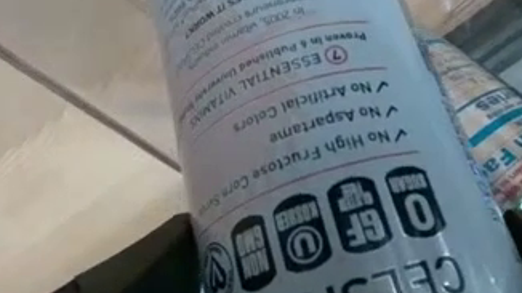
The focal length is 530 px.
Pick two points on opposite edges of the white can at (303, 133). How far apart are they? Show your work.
True span ≈ 5.2 cm
Opposite edges: (181, 156), (444, 107)
Apparent span = √((444 − 181)² + (156 − 107)²) = 268 px
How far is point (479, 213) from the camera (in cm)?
8.9
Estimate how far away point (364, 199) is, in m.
0.09
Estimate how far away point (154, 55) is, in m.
0.21
